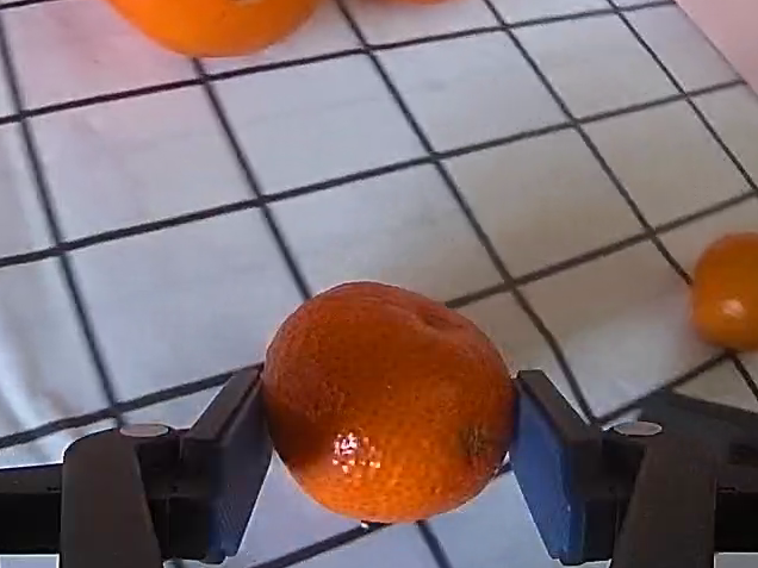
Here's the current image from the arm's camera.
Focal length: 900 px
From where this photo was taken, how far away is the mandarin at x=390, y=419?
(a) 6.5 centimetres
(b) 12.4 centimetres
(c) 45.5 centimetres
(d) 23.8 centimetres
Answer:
(b)
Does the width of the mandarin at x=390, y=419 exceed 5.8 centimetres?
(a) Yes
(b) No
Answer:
(b)
